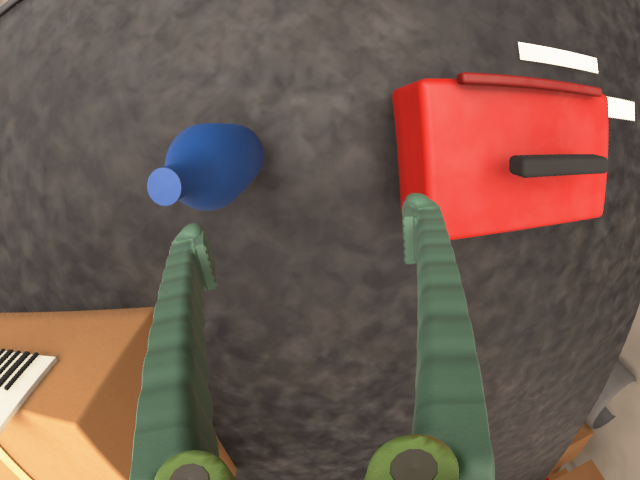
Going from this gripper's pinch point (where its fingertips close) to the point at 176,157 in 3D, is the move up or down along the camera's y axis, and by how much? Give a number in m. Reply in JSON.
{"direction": "up", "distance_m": 0.062}

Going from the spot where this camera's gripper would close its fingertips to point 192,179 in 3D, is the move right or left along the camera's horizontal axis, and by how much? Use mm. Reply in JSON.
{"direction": "left", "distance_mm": 88}

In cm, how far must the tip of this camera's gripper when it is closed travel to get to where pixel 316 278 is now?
25.7

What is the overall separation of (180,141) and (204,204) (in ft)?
0.207

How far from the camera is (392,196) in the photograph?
1.452ft

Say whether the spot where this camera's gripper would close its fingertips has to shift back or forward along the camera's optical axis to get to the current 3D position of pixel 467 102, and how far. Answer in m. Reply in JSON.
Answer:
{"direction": "forward", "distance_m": 0.053}

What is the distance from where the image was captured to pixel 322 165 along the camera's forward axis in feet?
1.391

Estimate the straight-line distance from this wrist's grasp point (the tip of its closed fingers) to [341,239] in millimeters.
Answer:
232

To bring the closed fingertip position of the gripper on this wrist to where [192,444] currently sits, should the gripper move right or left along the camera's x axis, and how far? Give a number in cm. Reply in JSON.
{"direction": "left", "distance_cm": 2.1}

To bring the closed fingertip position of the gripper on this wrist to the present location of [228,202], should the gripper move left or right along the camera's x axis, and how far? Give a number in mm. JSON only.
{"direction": "left", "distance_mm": 81}

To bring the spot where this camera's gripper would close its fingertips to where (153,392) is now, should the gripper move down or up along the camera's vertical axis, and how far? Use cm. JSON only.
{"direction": "down", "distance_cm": 5.0}

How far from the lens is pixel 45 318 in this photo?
1.516 ft

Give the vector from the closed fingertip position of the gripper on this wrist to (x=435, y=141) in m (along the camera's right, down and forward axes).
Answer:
(0.128, -0.095, 0.068)

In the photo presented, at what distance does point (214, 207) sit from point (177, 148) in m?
0.074

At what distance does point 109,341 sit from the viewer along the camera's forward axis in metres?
0.393

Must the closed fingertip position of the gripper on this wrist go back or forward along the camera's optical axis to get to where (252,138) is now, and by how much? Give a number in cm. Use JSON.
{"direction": "forward", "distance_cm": 13.0}

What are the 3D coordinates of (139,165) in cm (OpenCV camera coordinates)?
(-26.4, -10.9, 41.0)

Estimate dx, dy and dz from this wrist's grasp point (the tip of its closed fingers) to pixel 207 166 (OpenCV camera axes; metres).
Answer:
(-0.083, -0.056, 0.016)

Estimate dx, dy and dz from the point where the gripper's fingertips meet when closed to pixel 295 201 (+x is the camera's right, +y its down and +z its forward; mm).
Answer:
(-24, -48, 206)

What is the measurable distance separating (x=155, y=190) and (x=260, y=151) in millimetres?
198
